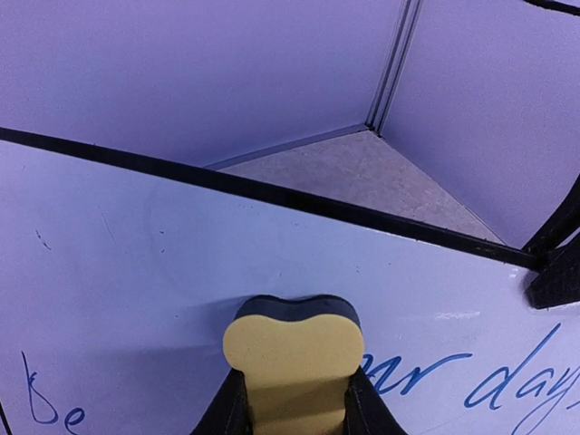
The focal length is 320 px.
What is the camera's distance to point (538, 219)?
0.465m

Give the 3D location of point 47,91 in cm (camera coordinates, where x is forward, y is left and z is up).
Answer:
(28.1, 28.6, 14.9)

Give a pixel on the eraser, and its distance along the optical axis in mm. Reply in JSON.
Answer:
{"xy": [293, 349], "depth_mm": 85}

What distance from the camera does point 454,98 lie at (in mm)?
546

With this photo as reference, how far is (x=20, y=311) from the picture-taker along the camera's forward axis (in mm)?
114

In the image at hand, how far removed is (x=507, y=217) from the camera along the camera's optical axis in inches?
20.58

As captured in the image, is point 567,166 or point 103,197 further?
point 567,166

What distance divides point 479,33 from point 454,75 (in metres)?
0.104

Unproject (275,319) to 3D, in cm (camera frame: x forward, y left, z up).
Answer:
(8.6, 0.4, -2.8)

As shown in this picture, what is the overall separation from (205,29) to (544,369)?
1.526 feet

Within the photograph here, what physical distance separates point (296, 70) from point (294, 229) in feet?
1.556

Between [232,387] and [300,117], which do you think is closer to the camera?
[232,387]

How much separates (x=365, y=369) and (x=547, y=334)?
8.0 cm

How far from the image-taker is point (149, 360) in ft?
0.360

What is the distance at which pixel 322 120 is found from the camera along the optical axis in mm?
625

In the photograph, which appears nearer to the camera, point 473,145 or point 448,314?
point 448,314

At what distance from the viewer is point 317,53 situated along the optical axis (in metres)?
0.500

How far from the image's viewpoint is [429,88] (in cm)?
58.6
